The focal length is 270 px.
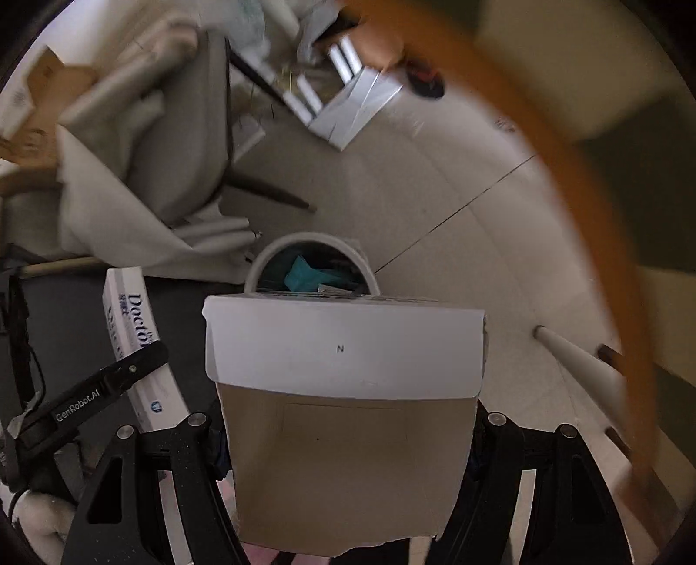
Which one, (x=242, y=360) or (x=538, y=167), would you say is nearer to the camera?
(x=242, y=360)

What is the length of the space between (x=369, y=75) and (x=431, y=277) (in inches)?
23.74

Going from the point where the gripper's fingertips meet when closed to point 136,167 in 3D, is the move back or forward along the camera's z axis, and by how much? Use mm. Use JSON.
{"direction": "forward", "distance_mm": 182}

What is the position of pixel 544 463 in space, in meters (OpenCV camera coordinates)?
(0.064, 0.055, 0.054)

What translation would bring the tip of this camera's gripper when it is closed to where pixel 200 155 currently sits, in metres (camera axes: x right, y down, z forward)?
(-0.190, -0.217, 0.148)

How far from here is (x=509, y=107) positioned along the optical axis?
50.9cm

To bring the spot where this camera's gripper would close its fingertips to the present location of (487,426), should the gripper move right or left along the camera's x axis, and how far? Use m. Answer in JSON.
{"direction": "right", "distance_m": 0.047}

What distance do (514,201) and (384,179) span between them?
0.35m

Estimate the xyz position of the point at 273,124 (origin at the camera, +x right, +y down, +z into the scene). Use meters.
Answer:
(-0.224, -0.528, 0.693)

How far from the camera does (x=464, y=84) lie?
532 mm

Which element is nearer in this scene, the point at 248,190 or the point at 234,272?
the point at 248,190

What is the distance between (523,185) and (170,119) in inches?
30.72

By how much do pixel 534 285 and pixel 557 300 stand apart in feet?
0.30

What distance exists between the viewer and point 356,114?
0.60m

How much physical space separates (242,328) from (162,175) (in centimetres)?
37.7

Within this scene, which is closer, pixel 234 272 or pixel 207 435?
pixel 207 435

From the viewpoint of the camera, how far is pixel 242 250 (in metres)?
0.64

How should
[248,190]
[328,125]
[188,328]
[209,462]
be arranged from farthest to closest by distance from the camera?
[328,125]
[188,328]
[248,190]
[209,462]

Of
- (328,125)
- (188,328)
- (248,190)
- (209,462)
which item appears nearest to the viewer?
(209,462)

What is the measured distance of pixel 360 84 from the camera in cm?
57.9

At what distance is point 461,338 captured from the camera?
6.1cm

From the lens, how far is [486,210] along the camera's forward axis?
58.0cm

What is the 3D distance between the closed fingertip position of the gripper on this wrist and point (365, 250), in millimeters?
566

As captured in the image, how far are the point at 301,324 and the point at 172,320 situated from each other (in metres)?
0.53

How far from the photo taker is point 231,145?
12.66 inches

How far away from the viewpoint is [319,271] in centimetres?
52.5

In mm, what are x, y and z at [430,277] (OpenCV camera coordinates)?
(212, -39, 641)
